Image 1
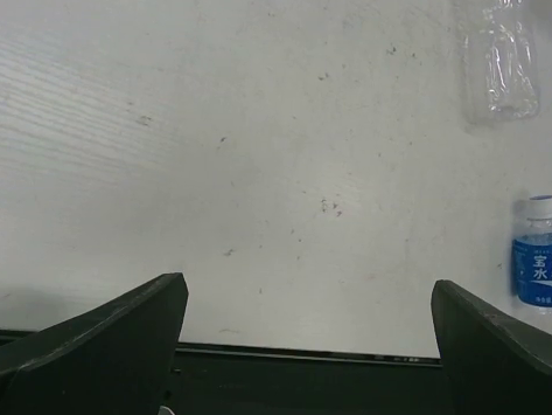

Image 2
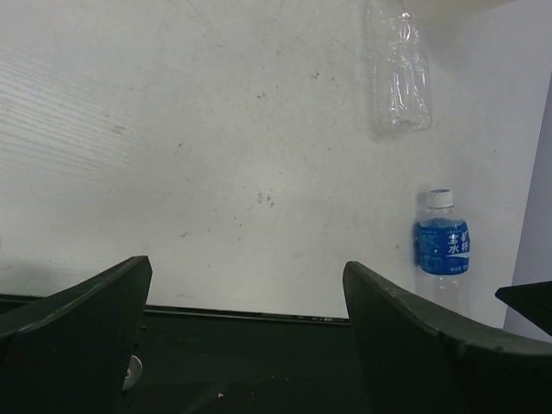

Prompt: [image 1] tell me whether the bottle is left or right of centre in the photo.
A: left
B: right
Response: B

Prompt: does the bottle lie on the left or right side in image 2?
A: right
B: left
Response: A

